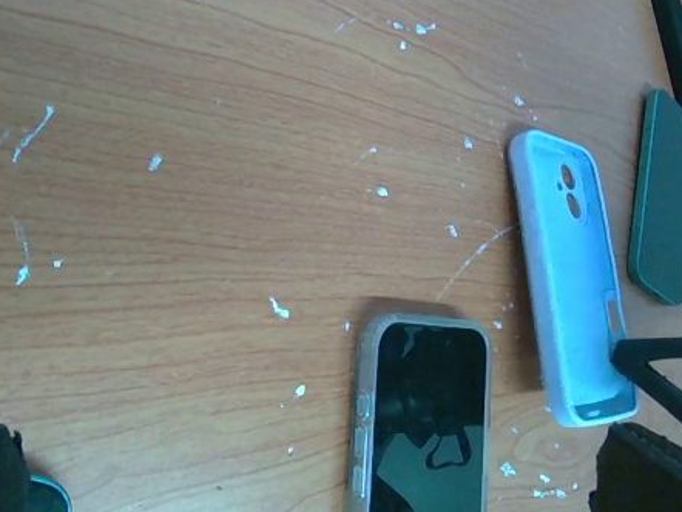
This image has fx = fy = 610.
Of the spot at pixel (56, 454) and the spot at pixel (190, 418), the one in front from the camera's view is the spot at pixel (56, 454).
By my estimate, the spot at pixel (113, 377) is 17.8 cm from the camera.
Along the camera's viewing axis, the spot at pixel (611, 71) is 41.3 cm out.
Comparing how far the spot at pixel (81, 380) and the spot at pixel (570, 494) are from the camera, the nearer is the spot at pixel (81, 380).
As the crow flies, the spot at pixel (611, 71) to the spot at pixel (56, 454) is 40.3 cm.
From the viewpoint of this photo, the spot at pixel (204, 480) is 19.7 cm away.
